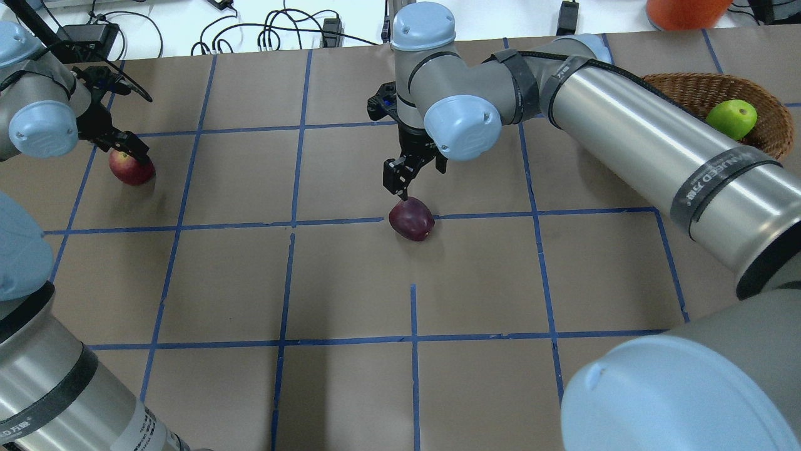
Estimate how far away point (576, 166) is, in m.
0.910
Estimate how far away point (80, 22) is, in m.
1.292
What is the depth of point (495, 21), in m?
1.202
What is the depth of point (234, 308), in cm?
82.8
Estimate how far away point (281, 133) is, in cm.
99.2
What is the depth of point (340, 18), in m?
1.221
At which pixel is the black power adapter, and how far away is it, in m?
(568, 15), 1.170 m
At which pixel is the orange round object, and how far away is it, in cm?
(673, 15), 109.7 cm
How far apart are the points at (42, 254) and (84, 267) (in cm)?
62.6
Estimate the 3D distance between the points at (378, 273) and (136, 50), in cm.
99.7
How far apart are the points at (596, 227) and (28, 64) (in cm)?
96.8
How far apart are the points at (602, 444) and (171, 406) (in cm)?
76.6
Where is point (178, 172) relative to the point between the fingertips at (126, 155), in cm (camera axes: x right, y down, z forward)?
7.9, 3.0, 5.2
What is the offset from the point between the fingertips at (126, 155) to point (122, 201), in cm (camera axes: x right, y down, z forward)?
-3.2, 9.4, 3.7
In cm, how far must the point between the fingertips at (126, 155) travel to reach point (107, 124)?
12.8
